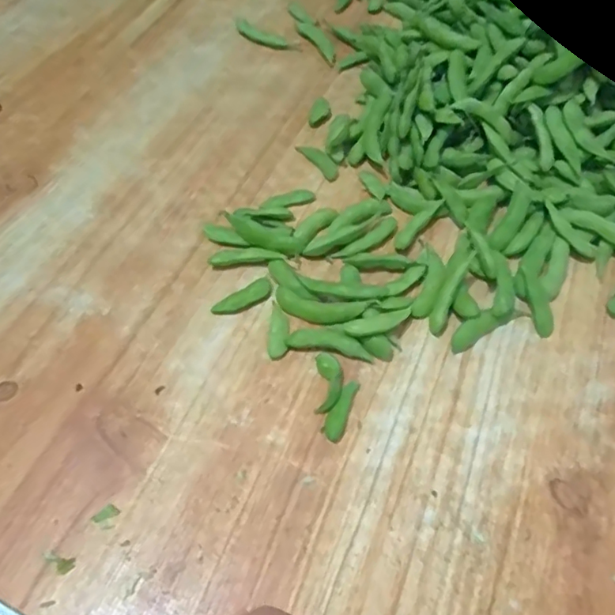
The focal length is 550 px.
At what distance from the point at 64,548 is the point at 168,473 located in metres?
0.06

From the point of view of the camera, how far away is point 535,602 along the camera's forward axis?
0.24m

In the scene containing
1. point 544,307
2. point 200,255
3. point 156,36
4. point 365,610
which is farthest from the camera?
point 156,36

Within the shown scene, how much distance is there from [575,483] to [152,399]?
0.734ft

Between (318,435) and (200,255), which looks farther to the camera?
(200,255)

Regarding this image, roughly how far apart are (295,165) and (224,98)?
9.5 cm

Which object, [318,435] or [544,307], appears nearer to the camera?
[318,435]

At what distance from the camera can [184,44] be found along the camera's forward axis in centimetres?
48.0

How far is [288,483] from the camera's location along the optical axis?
0.27 metres

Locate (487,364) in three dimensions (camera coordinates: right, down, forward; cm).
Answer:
(10.3, 3.2, 31.3)

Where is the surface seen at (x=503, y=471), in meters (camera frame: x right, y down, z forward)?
(0.099, 0.083, 0.278)

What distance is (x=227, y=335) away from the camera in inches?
12.79

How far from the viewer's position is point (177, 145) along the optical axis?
16.16 inches

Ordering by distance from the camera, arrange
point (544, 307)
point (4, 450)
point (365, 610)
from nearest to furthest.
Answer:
point (365, 610) → point (4, 450) → point (544, 307)

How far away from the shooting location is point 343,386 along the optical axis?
0.992 feet

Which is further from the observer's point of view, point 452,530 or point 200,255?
point 200,255

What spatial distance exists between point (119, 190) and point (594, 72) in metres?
0.34

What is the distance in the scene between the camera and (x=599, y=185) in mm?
379

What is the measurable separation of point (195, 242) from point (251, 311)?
69 millimetres

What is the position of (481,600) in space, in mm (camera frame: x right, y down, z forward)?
(78, 131, 244)

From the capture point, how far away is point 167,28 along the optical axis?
0.49 m

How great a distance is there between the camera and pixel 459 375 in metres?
0.31

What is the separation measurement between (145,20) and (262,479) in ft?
1.42
